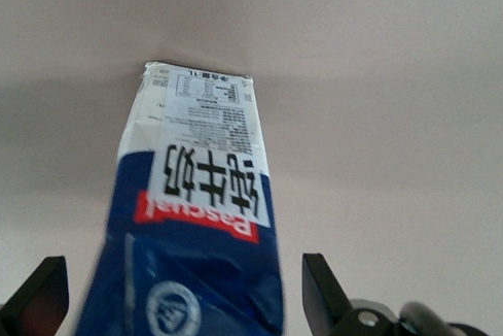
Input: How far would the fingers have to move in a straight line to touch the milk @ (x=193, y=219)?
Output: About 0.025 m.
